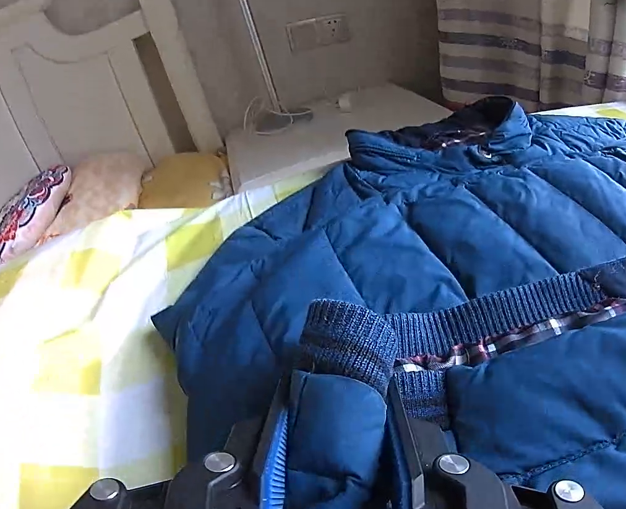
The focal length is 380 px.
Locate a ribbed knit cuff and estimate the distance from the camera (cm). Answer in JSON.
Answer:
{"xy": [349, 335], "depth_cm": 11.3}

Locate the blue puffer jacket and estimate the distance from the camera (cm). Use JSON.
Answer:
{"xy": [522, 236], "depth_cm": 18.8}

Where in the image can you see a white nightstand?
[336,130]

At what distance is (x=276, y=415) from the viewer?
9.3 centimetres

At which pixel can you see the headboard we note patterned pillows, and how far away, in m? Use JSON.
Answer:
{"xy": [21, 217], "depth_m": 0.631}

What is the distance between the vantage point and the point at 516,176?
23.1 cm

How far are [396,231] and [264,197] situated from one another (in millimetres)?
195

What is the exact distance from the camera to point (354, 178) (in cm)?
32.1

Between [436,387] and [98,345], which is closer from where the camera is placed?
[436,387]

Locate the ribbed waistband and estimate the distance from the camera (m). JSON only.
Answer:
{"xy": [491, 310], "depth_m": 0.147}

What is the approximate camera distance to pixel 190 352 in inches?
7.32

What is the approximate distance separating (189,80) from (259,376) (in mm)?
927

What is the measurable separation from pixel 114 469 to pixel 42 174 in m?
0.84

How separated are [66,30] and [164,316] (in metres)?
0.96

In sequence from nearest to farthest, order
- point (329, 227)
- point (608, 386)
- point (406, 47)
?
1. point (608, 386)
2. point (329, 227)
3. point (406, 47)

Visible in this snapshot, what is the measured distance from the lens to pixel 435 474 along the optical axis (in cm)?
6.9

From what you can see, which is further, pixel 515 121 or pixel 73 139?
pixel 73 139

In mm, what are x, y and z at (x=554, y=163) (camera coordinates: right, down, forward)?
(170, -70, 230)

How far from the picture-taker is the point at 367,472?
8.6cm

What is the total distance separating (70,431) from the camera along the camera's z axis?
0.636 feet

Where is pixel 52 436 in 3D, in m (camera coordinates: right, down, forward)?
(-0.172, 0.110, 0.185)

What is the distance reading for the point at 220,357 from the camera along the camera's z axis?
17.2cm
